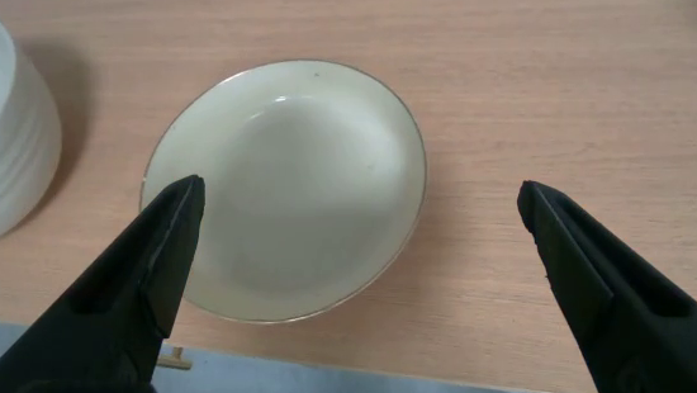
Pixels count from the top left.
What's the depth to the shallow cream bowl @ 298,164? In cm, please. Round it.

Estimated at 23 cm.

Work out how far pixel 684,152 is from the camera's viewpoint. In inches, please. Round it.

Around 8 in.

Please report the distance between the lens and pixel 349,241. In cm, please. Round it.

Roughly 20 cm from the viewpoint.

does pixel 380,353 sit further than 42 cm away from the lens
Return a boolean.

false

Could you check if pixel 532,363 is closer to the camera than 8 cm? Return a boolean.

false

